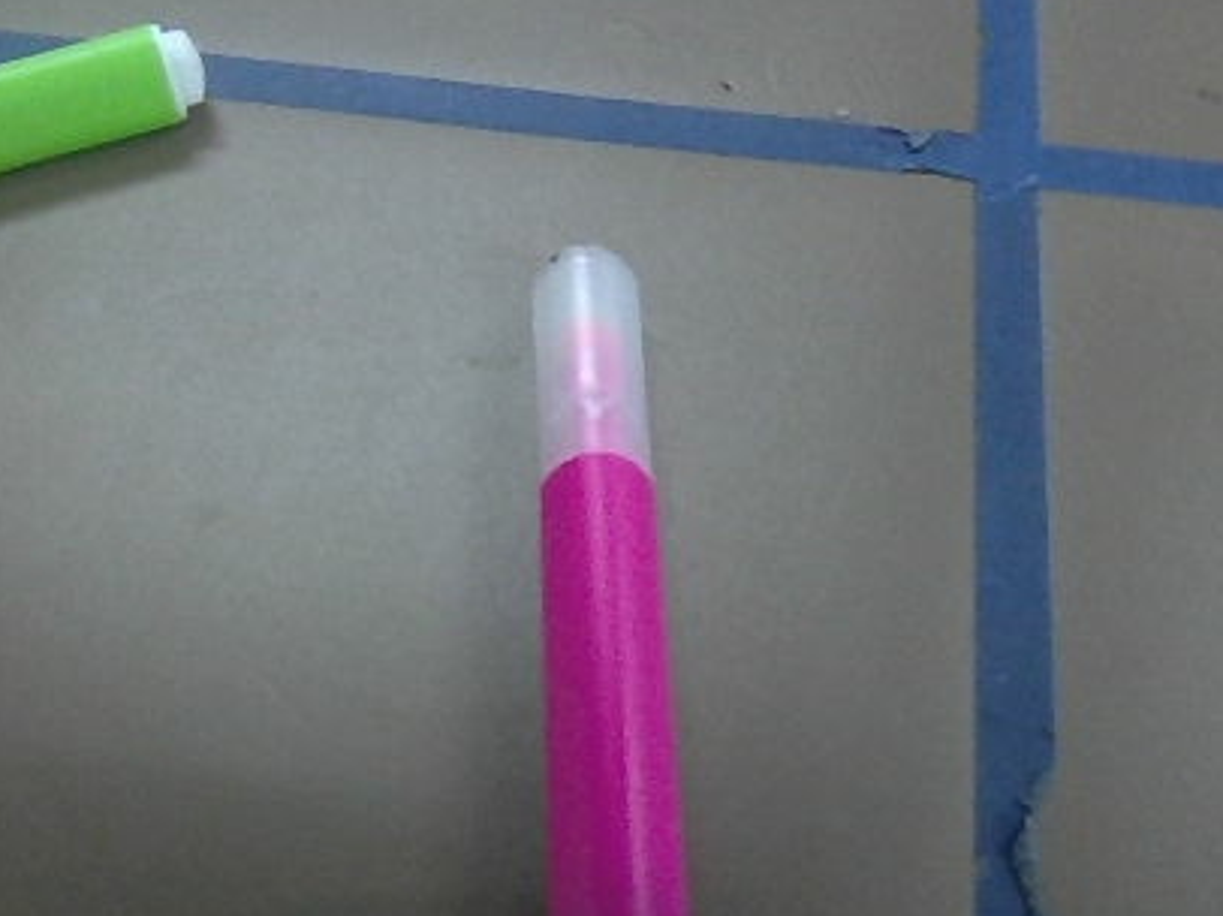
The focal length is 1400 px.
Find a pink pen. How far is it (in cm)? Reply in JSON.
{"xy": [616, 908], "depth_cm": 14.8}
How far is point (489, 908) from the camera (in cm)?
16.7
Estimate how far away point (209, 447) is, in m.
0.200
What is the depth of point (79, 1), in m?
0.247
